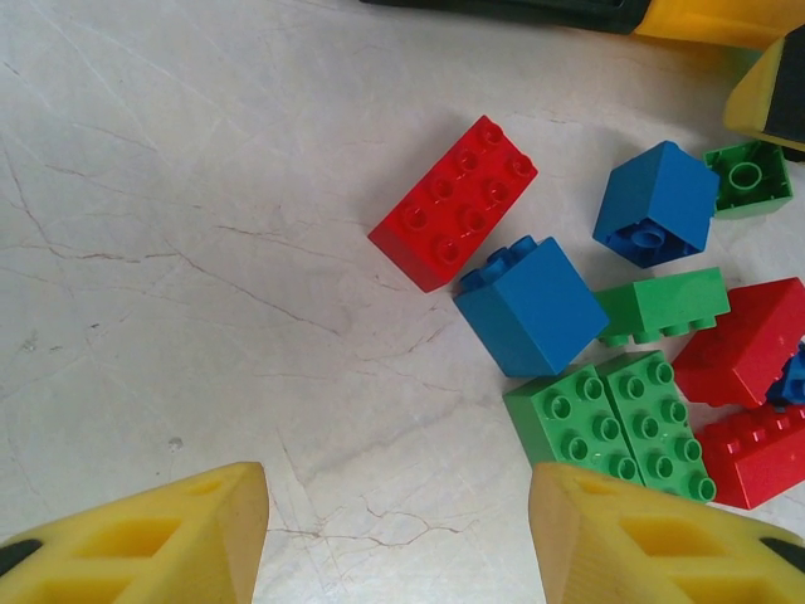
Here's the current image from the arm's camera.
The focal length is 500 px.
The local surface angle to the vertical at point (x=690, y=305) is 89 deg.
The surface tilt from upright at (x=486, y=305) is 0 deg.
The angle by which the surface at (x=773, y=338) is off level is 0 deg.
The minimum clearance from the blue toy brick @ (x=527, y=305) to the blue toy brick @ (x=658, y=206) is 44 mm.
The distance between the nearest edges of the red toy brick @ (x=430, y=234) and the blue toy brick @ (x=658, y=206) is 46 mm.
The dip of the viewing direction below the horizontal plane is 67 deg.
